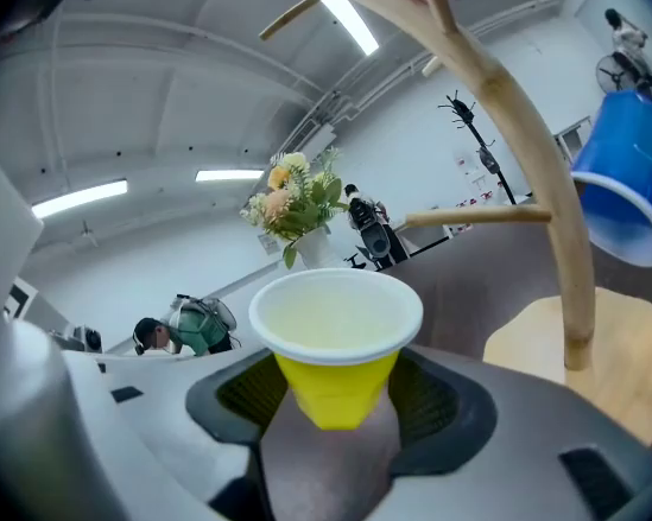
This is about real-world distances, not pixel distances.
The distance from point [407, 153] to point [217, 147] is 317 cm.
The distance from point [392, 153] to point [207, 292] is 407 cm.
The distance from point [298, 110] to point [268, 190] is 198 cm.
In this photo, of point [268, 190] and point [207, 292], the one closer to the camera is point [207, 292].
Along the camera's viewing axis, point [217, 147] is 243 cm out.
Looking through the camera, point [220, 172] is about 225 cm away.
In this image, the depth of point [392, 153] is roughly 270 cm.
